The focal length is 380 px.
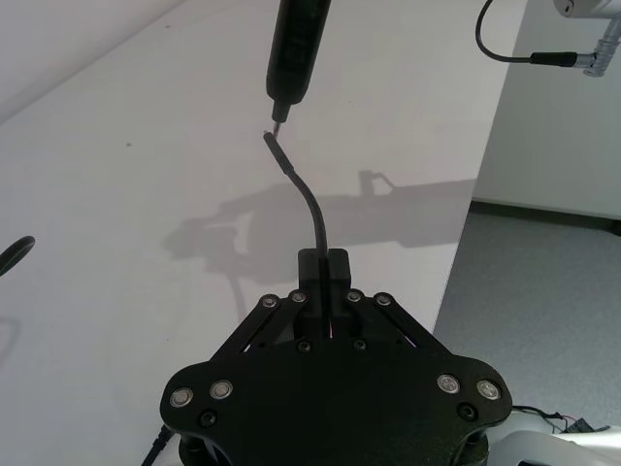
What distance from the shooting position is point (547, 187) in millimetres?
1131

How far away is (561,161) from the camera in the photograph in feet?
3.447

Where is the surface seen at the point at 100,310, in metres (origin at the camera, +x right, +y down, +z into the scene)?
(-0.151, 0.052, 0.273)

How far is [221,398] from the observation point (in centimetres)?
9.8

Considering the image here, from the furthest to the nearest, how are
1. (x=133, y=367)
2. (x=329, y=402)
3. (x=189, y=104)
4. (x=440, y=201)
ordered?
(x=189, y=104) → (x=440, y=201) → (x=133, y=367) → (x=329, y=402)

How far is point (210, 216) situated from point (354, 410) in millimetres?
253

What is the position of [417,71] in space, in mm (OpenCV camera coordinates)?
(121, -189, 433)

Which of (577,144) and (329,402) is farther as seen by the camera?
(577,144)

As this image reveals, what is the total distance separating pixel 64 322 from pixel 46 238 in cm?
9.4

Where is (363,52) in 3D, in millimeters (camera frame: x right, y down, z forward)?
(65, -228, 471)

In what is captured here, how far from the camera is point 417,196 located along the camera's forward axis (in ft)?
1.031

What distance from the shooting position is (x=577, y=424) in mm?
722

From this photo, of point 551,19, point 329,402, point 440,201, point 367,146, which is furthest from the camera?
point 551,19

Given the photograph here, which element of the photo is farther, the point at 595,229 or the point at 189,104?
the point at 595,229

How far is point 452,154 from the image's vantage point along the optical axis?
34.1 centimetres

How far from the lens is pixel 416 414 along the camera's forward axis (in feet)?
0.305

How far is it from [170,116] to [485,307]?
0.965 metres

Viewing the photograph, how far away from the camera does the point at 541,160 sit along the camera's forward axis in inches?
42.08

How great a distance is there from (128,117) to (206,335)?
0.965ft

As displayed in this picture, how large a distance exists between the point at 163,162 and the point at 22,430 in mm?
238

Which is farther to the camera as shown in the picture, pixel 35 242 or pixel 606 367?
pixel 606 367

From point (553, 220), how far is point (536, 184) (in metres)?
0.170

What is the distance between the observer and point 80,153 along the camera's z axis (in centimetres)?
39.1
